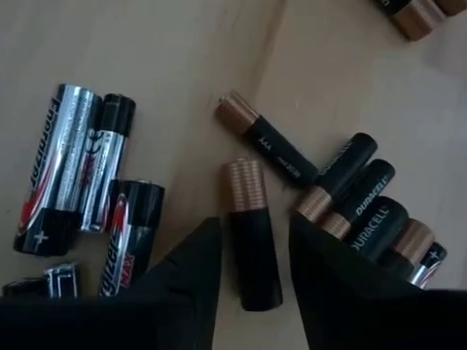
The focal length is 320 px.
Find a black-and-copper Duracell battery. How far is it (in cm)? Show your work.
Pixel: (248, 209)
Endpoints: (240, 159), (263, 310)
Size in the image = √((263 − 240)² + (310 − 159)²) = 153 px
Actual size ≈ 5.1 cm
Distance from the camera = focal length × actual size / size in the image = 320 × 5.1 / 153 = 10.7 cm
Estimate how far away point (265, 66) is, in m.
0.123
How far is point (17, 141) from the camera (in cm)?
9.8
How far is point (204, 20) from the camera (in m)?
0.119
